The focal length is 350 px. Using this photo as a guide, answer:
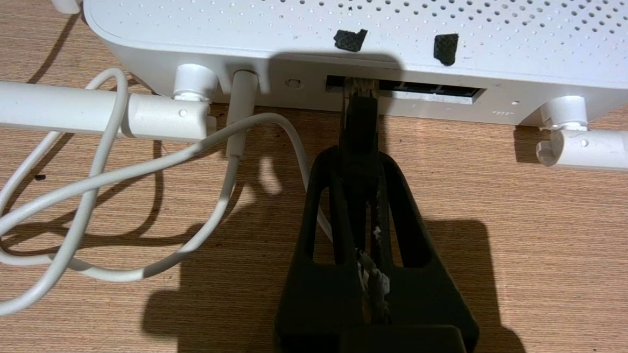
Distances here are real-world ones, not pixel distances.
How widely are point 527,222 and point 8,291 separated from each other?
0.18m

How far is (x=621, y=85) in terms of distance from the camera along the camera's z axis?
0.339 feet

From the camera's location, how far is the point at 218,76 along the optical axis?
0.11 metres

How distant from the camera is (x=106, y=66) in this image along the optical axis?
0.455 feet

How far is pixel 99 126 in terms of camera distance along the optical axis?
10.7cm

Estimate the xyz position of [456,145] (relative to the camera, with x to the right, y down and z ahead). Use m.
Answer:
(0.057, -0.012, 0.138)

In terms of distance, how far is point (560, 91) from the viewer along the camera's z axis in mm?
108

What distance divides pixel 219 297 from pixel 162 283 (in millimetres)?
20

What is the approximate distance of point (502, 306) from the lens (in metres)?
0.12

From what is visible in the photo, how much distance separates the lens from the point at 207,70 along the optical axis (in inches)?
4.30

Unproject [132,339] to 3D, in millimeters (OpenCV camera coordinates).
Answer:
(-59, 53, 114)

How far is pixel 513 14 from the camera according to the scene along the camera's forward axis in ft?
0.35

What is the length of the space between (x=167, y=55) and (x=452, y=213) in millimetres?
111

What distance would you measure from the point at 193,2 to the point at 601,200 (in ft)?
0.54

